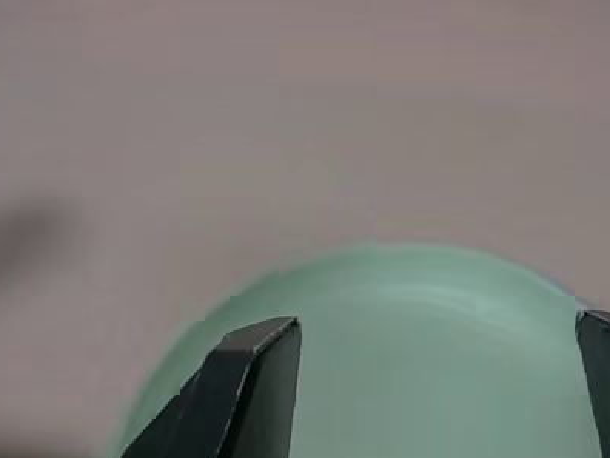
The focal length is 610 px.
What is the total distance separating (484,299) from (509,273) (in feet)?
0.056

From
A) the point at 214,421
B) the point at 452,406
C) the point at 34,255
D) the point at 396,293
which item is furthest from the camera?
the point at 34,255

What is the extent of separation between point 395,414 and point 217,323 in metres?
0.087

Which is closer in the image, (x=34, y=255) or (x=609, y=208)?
(x=609, y=208)

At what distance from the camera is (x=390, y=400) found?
0.224 m

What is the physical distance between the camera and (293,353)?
94 millimetres

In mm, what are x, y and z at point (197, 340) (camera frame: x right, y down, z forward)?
(-44, 47, 263)

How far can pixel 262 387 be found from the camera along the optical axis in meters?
0.077

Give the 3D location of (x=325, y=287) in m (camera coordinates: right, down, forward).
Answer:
(0.009, 0.026, 0.265)

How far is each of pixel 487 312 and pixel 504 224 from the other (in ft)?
0.202

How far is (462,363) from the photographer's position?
0.229m

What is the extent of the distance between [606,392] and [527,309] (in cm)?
16.0

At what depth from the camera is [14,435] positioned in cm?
25.6

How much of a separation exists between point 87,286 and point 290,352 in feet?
0.827

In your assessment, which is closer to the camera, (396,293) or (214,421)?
(214,421)

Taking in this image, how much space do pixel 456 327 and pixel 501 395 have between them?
0.035 meters

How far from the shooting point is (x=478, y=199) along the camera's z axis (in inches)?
12.07

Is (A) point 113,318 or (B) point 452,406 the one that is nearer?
(B) point 452,406

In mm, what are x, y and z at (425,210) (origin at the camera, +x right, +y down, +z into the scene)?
(61, -9, 308)

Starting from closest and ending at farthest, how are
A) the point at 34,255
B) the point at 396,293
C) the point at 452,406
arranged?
1. the point at 452,406
2. the point at 396,293
3. the point at 34,255

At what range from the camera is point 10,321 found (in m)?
0.314

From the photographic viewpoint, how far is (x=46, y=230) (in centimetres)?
36.7

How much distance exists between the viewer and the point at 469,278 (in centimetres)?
25.7
